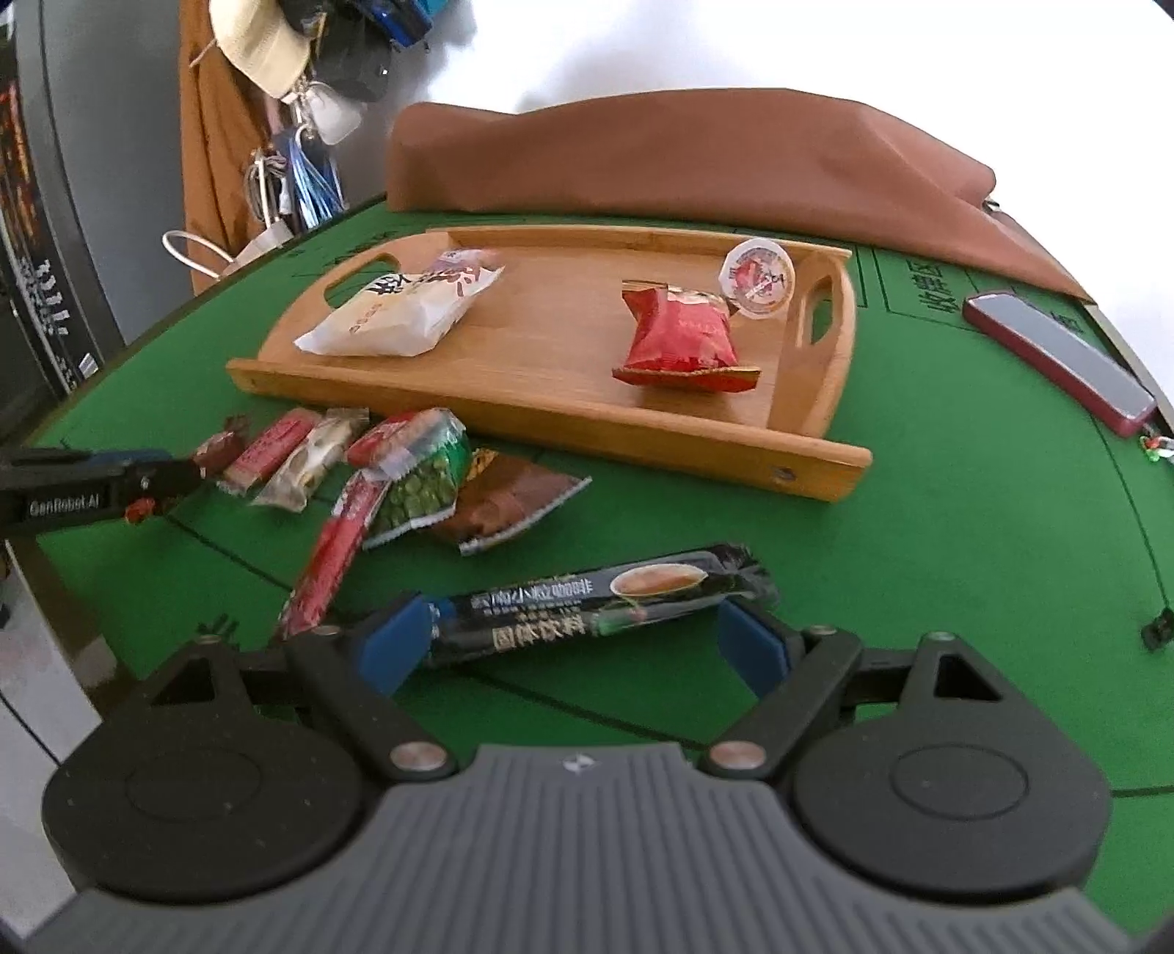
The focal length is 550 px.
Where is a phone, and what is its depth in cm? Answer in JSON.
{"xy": [1041, 352], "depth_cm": 26.5}
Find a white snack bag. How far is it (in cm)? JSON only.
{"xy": [401, 316], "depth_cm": 29.9}
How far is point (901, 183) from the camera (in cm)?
42.4
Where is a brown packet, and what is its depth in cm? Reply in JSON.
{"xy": [507, 494], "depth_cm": 20.5}
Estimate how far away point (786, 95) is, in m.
0.510
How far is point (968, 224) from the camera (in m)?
0.389
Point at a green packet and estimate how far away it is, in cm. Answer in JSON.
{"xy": [422, 498], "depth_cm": 20.8}
